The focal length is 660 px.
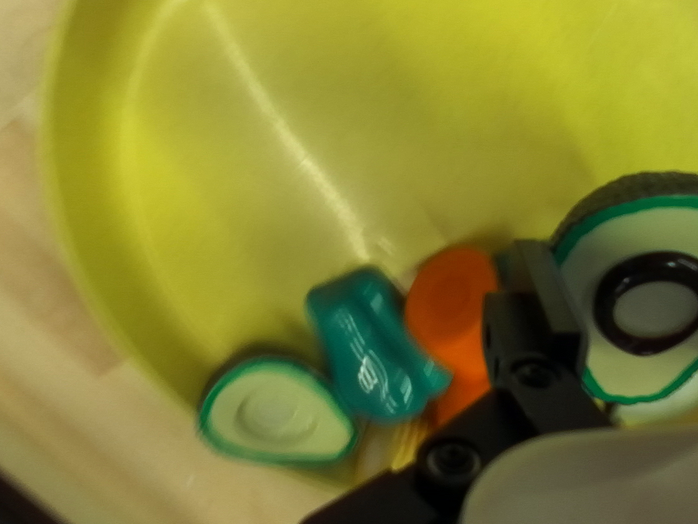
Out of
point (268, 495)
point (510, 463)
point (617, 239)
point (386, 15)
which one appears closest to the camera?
point (510, 463)

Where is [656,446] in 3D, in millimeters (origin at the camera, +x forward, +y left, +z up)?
(73, -35, -21)

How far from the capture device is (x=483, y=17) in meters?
0.184

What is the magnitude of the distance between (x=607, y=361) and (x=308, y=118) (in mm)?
115

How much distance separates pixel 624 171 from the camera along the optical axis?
0.663ft

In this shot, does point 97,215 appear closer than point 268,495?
Yes

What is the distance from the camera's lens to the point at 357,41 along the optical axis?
19.3cm

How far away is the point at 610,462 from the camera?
7.2 centimetres

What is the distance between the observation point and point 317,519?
94mm

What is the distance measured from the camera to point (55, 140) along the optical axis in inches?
8.02

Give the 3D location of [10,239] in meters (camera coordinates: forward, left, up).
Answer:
(0.258, 0.128, 0.008)

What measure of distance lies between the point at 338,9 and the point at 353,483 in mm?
182

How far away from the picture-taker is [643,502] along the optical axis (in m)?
0.067

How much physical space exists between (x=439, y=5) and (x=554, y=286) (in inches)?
3.78

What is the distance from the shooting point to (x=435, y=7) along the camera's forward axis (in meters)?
0.185

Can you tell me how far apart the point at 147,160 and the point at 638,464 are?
0.192 meters

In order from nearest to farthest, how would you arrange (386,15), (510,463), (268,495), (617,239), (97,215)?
(510,463)
(617,239)
(386,15)
(97,215)
(268,495)

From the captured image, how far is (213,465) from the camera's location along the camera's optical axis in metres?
0.314

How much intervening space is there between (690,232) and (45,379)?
0.269m

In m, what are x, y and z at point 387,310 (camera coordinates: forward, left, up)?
(0.230, -0.014, -0.017)

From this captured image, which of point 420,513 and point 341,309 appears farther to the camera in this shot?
point 341,309

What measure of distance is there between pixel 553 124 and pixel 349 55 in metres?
0.064

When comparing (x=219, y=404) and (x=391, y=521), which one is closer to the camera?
(x=391, y=521)
